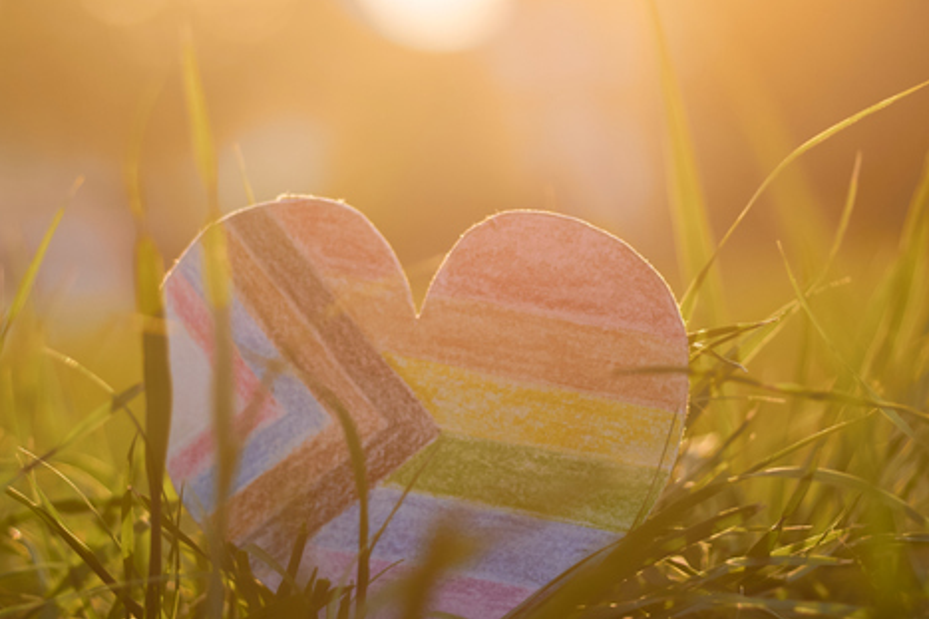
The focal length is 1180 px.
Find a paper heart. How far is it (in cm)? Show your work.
Pixel: (430, 397)
Edges: (172, 365), (681, 420)
Size in pixels = sqrt((681 - 172)^2 + (420 - 365)^2) = 512 px
Actual size: about 9.8 cm
Depth = focal length * actual size / size in pixels = 1180 * 9.8 / 512 = 22.6 cm
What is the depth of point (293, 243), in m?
0.227
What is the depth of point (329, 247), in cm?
22.6
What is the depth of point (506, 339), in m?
0.225
